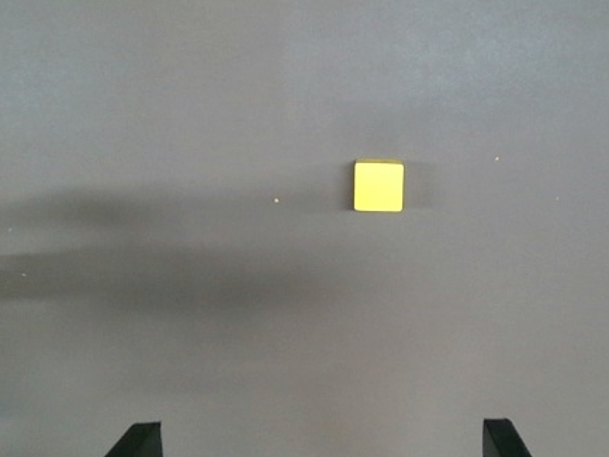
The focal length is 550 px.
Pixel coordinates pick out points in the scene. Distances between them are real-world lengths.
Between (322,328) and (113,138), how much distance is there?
321 mm

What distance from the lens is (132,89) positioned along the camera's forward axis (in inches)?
24.14

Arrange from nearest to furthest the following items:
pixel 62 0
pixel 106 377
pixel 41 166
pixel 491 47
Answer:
pixel 491 47, pixel 62 0, pixel 41 166, pixel 106 377

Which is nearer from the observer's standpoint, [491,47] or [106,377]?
[491,47]

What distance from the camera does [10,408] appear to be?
0.722 metres

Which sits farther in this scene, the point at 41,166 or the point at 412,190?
the point at 41,166

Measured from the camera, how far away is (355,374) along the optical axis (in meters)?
0.656

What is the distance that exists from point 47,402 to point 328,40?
0.562 metres

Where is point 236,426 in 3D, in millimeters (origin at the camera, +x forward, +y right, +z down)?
(691, -84, 249)

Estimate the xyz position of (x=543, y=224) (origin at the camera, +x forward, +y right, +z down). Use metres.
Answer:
(0.588, 0.269, -0.005)

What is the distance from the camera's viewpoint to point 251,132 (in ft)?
1.993

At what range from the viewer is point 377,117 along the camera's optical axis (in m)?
0.587

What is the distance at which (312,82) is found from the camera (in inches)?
23.12

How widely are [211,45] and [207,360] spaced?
0.366m

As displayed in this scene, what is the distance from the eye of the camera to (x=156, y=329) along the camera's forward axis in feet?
2.211

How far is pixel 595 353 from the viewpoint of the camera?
0.613 meters

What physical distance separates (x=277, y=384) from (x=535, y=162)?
400 mm

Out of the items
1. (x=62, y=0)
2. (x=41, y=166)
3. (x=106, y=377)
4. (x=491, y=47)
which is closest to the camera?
(x=491, y=47)

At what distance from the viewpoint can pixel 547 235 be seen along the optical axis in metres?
0.590

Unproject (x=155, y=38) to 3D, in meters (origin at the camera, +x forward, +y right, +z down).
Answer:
(0.598, -0.158, -0.202)

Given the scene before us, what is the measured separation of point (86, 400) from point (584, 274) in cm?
62.5

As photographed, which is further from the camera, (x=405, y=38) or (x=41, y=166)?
(x=41, y=166)

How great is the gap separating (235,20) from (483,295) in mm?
409
